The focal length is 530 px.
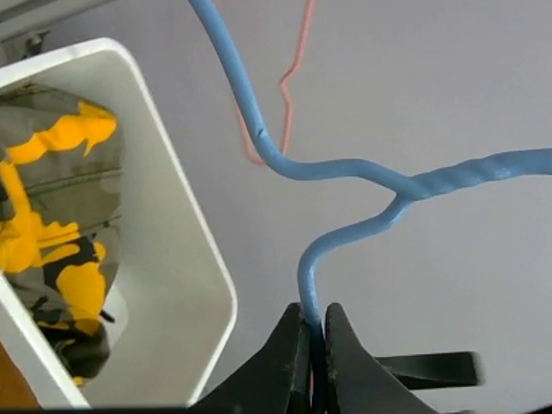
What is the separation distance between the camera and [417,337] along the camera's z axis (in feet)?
2.303

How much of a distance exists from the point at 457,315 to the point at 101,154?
1.546ft

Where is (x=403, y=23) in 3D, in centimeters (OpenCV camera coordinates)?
(12.7, -18.1, 53.2)

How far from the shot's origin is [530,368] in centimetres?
67.8

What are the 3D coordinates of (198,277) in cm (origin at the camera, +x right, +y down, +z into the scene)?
(-9.4, 8.7, 65.2)

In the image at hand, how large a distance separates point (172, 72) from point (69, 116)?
0.528 feet

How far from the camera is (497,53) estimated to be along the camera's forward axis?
0.521 metres

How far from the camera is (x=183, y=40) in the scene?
603 millimetres

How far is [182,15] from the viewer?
0.592m

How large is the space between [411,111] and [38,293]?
40.1cm

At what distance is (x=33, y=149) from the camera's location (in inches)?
18.07

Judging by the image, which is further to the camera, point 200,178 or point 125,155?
point 200,178

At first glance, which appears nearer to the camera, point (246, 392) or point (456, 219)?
point (246, 392)

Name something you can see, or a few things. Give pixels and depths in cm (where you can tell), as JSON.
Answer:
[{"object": "patterned trousers", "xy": [34, 212]}, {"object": "white bin", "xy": [178, 212], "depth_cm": 61.8}]

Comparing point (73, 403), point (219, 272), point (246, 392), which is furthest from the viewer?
point (219, 272)

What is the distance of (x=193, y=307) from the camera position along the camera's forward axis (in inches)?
25.75

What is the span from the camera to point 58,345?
43.2cm

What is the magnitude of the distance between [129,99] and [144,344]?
28.3 centimetres
